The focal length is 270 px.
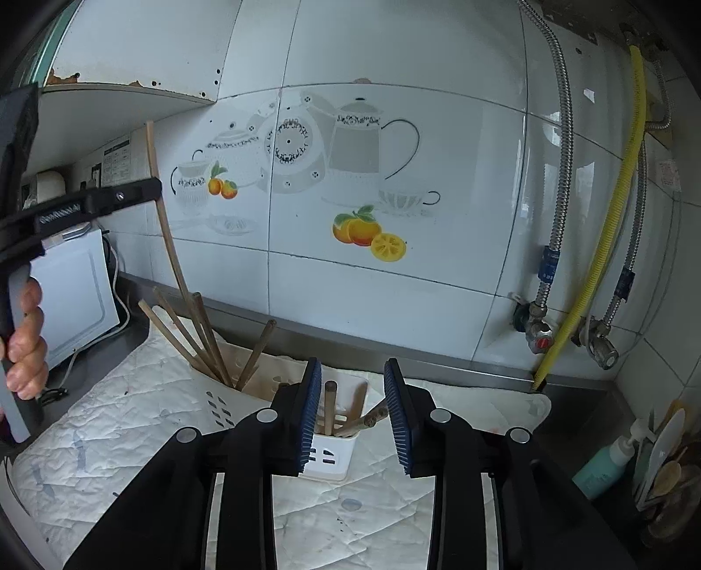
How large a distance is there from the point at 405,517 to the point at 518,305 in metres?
0.316

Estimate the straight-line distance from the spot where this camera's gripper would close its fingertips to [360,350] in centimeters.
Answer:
26.5

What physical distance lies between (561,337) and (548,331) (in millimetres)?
88

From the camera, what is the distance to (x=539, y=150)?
23.8 cm

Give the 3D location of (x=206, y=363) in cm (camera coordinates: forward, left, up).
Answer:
(26.7, 16.1, -7.3)

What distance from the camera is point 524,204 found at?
0.274 metres

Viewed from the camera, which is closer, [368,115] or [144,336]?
[368,115]

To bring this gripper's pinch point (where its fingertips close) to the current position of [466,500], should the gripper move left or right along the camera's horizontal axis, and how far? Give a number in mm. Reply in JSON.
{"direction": "right", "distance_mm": 27}

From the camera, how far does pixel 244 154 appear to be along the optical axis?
1.121ft

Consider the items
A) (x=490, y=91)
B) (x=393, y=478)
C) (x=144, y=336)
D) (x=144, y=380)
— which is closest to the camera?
(x=490, y=91)

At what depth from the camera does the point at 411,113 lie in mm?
269

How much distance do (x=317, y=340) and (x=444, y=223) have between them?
24.5cm

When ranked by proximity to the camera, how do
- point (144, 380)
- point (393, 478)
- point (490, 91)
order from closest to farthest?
point (490, 91)
point (393, 478)
point (144, 380)

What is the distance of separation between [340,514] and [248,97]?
58.0cm

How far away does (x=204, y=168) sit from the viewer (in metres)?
0.365

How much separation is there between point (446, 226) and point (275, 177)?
242 mm

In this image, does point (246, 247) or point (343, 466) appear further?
point (246, 247)

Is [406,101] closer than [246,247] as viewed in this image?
Yes

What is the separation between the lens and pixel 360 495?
10.67 inches

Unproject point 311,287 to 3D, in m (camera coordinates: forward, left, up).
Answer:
(0.398, 0.056, 0.016)

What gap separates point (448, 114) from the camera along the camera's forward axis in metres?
0.257

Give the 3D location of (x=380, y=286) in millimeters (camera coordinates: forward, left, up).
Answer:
(369, -43, 17)

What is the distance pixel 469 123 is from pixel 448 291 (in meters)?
0.224

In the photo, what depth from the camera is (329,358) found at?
1.335 feet

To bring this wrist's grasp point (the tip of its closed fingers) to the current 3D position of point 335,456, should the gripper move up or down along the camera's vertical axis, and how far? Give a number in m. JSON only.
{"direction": "down", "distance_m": 0.138}

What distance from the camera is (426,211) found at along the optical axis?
1.031 ft

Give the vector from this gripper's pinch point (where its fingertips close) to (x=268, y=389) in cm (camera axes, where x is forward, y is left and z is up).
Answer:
(17.5, 9.9, -7.3)
